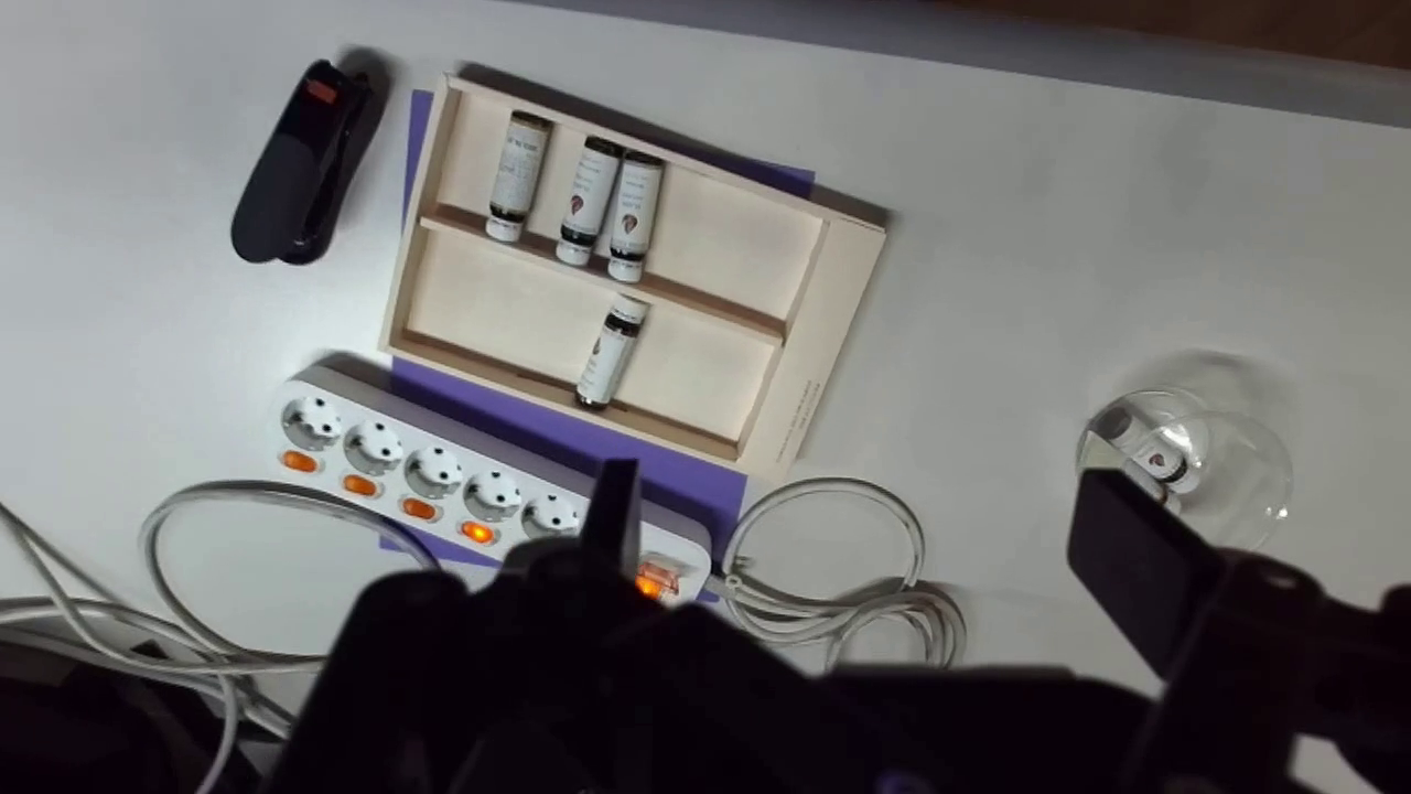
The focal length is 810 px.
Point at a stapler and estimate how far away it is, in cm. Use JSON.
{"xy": [288, 176], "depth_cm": 48.8}
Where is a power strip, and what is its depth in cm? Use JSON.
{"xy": [492, 492], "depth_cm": 58.4}
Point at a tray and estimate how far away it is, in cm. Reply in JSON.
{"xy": [828, 308], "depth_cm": 52.0}
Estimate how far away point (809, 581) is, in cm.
61.6
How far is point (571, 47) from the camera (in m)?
0.503
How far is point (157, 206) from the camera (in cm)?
53.8
